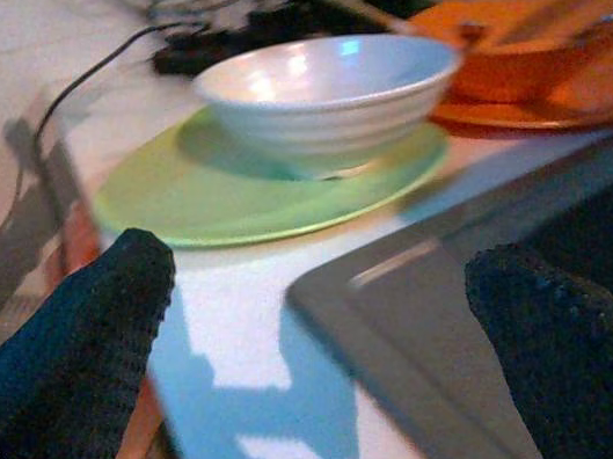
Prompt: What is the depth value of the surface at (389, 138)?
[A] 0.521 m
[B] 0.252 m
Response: B

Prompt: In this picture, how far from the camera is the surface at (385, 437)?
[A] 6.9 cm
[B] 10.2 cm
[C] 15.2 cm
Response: C

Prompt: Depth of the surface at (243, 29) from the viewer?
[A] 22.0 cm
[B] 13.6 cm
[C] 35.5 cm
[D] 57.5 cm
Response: D

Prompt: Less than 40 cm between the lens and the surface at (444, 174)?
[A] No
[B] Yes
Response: B

